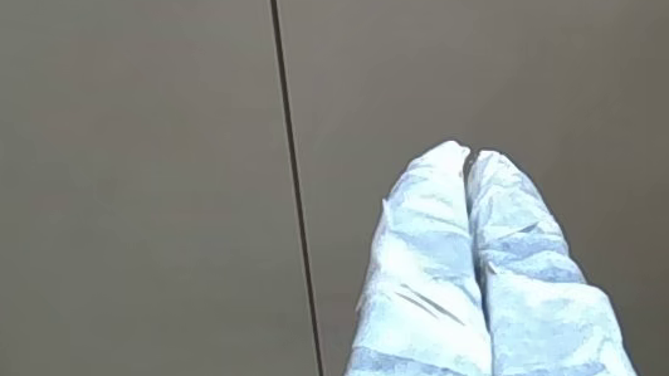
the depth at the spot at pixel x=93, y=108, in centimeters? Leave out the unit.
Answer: 69.9
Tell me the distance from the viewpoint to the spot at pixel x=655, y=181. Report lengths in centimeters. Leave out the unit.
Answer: 68.9
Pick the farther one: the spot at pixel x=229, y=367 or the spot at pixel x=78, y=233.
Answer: spot at pixel x=229, y=367
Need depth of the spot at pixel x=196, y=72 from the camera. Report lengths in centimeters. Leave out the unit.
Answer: 66.3
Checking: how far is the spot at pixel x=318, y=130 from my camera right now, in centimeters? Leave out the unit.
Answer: 69.3
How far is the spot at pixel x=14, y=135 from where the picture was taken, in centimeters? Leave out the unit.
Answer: 72.8
